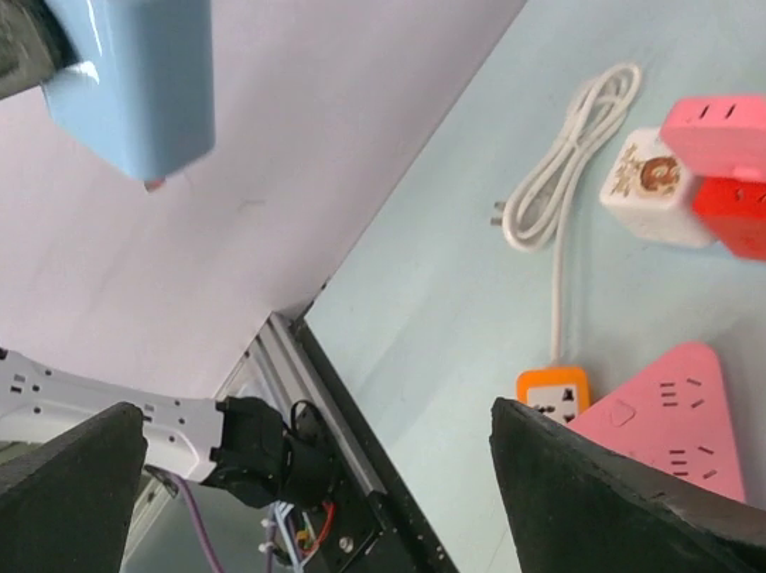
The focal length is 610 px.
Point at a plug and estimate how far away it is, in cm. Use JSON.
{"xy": [649, 189], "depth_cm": 36.8}
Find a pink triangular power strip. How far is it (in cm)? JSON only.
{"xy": [660, 419], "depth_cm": 35.6}
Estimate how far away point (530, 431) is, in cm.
12.2
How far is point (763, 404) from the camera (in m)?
0.354
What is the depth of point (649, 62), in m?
0.513
